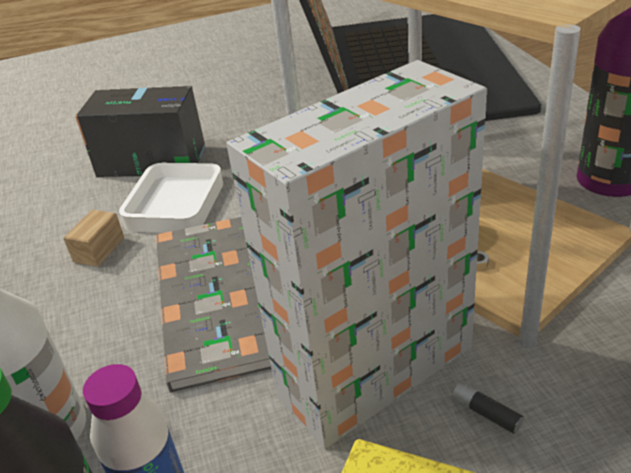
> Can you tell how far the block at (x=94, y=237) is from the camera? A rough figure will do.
I'd say 67 centimetres.
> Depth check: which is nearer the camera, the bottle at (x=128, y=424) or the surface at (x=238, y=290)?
The bottle at (x=128, y=424), by the look of it.
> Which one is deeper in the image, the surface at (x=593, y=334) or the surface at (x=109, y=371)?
The surface at (x=593, y=334) is deeper.
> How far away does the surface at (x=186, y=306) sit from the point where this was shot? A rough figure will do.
Looks like 61 centimetres.
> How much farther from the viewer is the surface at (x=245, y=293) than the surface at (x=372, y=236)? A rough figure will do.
Estimated 20 centimetres.
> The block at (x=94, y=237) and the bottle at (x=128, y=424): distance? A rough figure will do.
Straight line: 31 centimetres.
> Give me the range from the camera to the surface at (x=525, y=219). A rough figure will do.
66 centimetres or so.
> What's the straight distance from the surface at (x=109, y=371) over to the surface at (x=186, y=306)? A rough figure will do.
Estimated: 21 centimetres.
